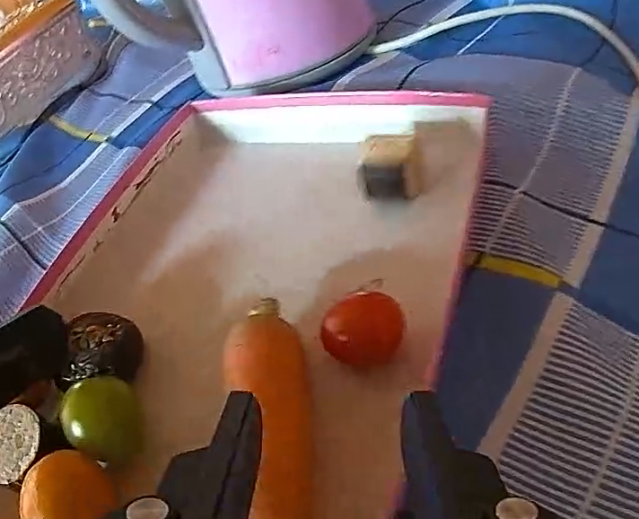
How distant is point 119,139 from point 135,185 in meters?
0.117

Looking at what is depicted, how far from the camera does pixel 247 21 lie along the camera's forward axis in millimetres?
331

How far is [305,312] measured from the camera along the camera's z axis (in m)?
0.231

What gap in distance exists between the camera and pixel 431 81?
31.2 cm

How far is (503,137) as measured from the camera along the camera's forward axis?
0.280 meters

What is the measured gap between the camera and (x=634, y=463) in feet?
0.508

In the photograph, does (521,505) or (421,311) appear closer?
(521,505)

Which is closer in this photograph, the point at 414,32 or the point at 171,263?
the point at 171,263

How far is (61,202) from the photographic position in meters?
0.361

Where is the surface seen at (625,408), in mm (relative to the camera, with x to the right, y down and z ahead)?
(107, 52, 168)

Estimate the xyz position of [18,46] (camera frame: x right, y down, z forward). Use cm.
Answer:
(-27.9, -19.6, 42.9)

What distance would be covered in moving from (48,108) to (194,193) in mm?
275

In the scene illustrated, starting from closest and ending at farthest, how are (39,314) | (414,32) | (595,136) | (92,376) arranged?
(39,314) → (92,376) → (595,136) → (414,32)

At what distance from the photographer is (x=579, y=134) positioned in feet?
0.870

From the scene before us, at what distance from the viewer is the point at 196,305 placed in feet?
0.821

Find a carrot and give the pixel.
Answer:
(274, 440)

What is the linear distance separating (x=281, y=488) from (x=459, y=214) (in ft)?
0.477

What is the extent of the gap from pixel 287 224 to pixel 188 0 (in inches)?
6.71

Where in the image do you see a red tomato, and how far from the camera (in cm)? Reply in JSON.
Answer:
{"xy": [361, 330], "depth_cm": 19.3}
